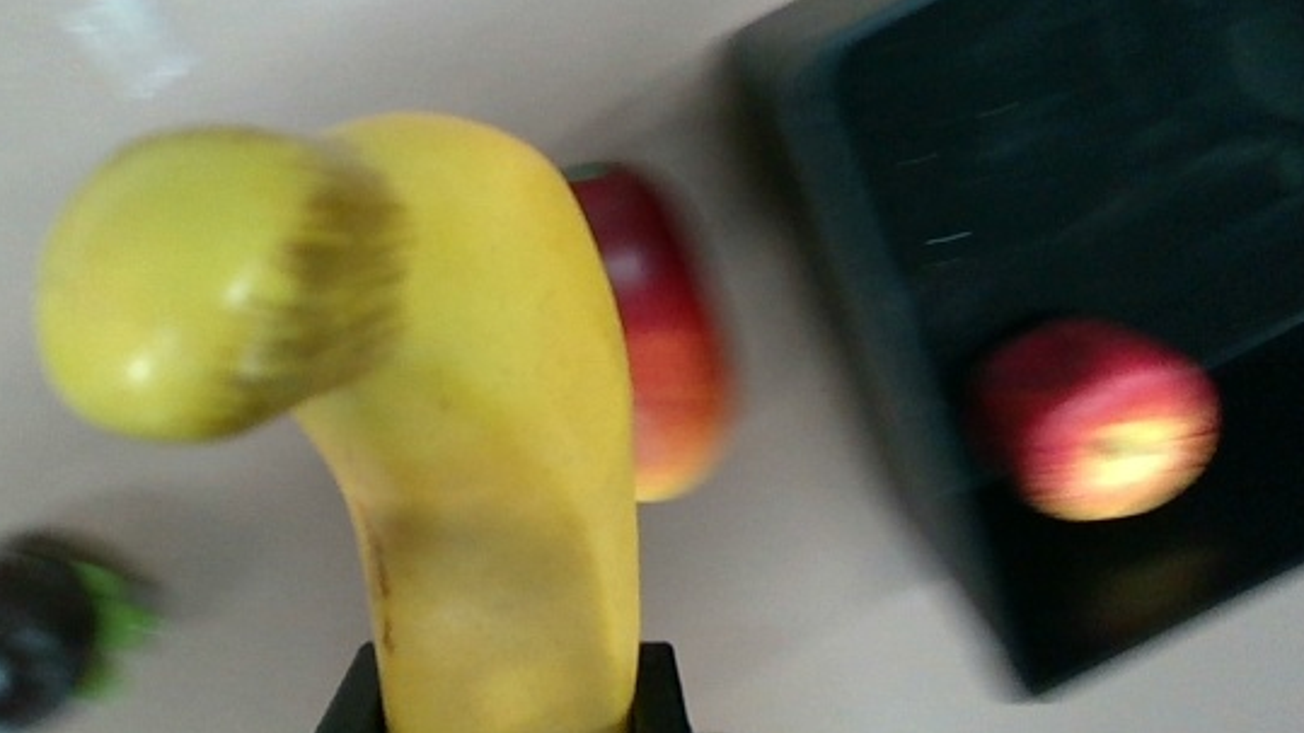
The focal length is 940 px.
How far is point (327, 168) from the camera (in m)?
0.112
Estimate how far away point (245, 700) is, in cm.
38.3
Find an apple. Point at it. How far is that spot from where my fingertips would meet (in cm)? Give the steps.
Where the fingertips would meet: at (517, 693), depth ≈ 16.4 cm
Apple: at (1097, 414), depth ≈ 32.1 cm
Forward = object depth − fingertip depth = 32.1 − 16.4 = 15.7 cm
Right of the fingertips ≈ 19.0 cm
Down from the fingertips ≈ -3.6 cm
Distance = √(forward² + right² + down²) = √(15.7² + 19.0² + (-3.6)²) = 24.9 cm
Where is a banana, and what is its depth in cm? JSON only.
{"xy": [388, 281], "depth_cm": 11.6}
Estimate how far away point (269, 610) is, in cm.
36.8
